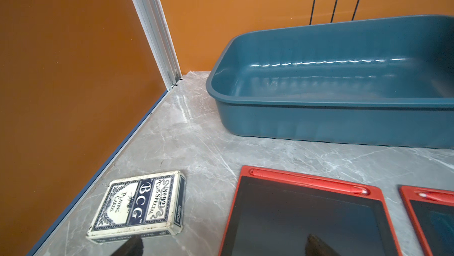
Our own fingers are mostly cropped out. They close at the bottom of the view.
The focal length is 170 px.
Alignment to the dark teal storage box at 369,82, two components please: lateral and vertical. (in inches) 9.9 inches to the right; 2.0 inches up
Left or right of the gripper: the red-framed tablet at 300,218? right
What's the approach distance from the fingertips to the dark teal storage box? (in inches) 9.6 inches
